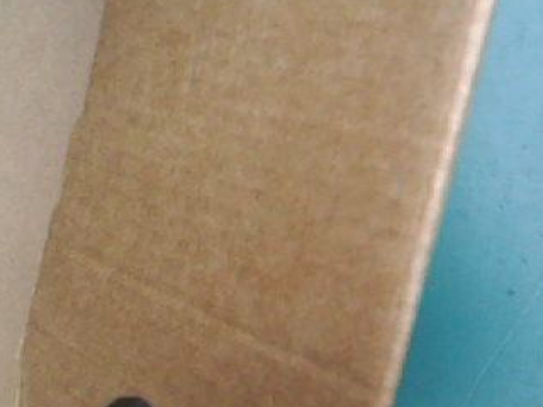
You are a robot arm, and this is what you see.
Input: please estimate depth for pixel column 9, row 63
a. 47.4 centimeters
b. 24.2 centimeters
Output: b. 24.2 centimeters
Input: How far is it from pixel column 9, row 63 over to pixel column 53, row 161?
a. 3.0 centimeters
b. 5.7 centimeters
Output: a. 3.0 centimeters
Input: What's the distance to pixel column 53, row 161 from the camera position?
a. 24.0 centimeters
b. 51.3 centimeters
c. 109.6 centimeters
Output: a. 24.0 centimeters
